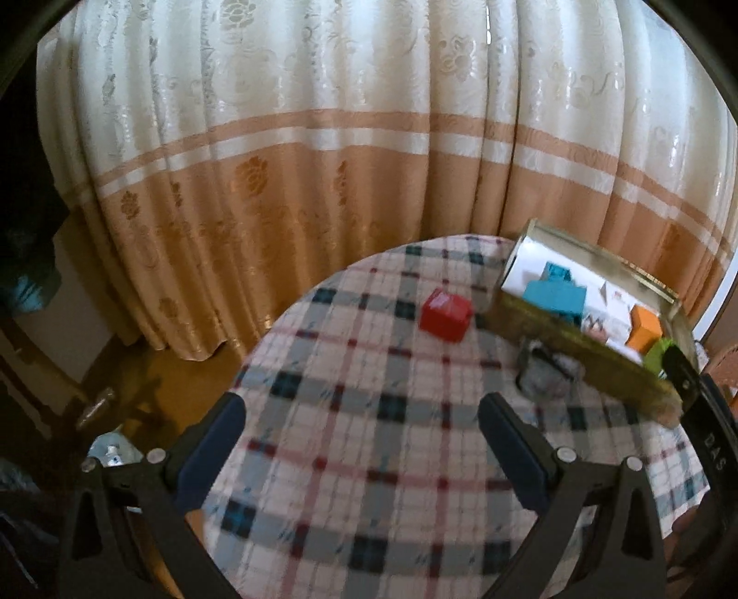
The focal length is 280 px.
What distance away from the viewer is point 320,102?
316 mm

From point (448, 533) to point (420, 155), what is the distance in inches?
17.47

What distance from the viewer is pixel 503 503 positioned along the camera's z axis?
0.142 m

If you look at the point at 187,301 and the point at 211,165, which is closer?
the point at 211,165

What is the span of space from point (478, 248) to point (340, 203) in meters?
0.226

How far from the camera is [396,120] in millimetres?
349

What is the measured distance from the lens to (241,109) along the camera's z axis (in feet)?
1.188

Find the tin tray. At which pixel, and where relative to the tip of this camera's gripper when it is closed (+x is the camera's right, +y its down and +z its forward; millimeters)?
(572,343), offset (187, -10, 67)

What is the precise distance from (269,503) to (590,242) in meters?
0.550

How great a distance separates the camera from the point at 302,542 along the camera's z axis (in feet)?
0.411

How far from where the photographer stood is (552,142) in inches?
11.48

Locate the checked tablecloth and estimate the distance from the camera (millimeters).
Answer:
(350,460), 171 millimeters

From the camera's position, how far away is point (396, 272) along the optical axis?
0.317 meters

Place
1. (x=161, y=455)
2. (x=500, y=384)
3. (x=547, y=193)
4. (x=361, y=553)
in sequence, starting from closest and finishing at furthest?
(x=161, y=455)
(x=361, y=553)
(x=500, y=384)
(x=547, y=193)

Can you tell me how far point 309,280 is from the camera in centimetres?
66.4

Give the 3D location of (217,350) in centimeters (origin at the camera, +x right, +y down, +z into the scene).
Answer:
(-54.8, 13.5, 97.0)

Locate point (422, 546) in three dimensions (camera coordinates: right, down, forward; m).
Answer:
(0.038, 0.142, 0.127)

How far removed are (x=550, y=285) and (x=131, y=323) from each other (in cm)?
132.3

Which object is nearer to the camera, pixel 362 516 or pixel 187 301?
pixel 362 516
